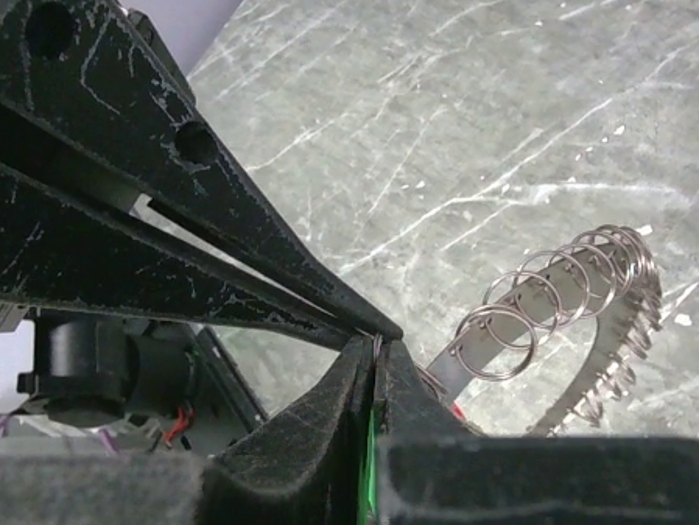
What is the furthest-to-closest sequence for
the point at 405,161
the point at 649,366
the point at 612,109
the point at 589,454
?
the point at 405,161 > the point at 612,109 > the point at 649,366 > the point at 589,454

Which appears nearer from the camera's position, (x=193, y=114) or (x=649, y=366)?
(x=193, y=114)

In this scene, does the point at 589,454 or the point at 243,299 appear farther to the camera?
the point at 243,299

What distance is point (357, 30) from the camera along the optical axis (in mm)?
534

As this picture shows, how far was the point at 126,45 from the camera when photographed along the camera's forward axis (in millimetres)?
93

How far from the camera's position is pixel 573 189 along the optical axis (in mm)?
392

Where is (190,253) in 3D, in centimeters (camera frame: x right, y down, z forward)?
(-3.0, -0.2, 12.1)

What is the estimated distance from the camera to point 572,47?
418 millimetres

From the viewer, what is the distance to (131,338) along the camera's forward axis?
48.2cm

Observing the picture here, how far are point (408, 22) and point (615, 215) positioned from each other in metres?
0.244

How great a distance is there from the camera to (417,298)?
43.6cm

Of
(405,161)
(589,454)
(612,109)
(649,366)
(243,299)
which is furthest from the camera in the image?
(405,161)

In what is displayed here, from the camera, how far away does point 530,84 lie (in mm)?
429

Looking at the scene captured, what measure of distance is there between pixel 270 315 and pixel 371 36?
441 millimetres

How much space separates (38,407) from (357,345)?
1.154ft

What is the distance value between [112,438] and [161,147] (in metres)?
0.503

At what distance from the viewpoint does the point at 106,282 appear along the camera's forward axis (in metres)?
0.108

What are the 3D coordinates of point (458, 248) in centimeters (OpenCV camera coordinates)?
(7.7, -1.0, 42.8)

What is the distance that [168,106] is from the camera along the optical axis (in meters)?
0.104

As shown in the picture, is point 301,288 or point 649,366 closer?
point 301,288

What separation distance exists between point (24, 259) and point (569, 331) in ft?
1.098

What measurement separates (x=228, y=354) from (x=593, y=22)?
0.382 metres

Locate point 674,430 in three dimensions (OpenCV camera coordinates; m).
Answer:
(0.182, 0.094, 0.325)
